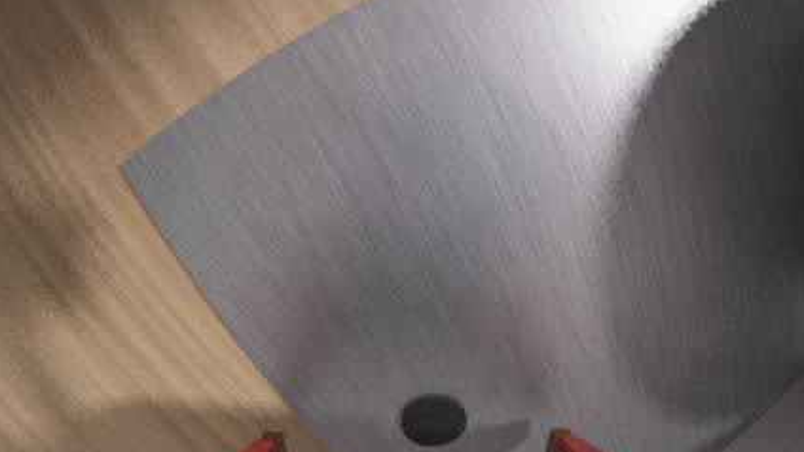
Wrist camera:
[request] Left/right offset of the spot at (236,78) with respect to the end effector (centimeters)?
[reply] 4.4 left
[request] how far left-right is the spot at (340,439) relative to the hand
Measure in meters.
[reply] 0.024 left
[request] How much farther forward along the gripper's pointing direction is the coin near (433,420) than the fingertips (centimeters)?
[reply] 0.7
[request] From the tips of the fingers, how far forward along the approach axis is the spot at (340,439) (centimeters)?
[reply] 1.0
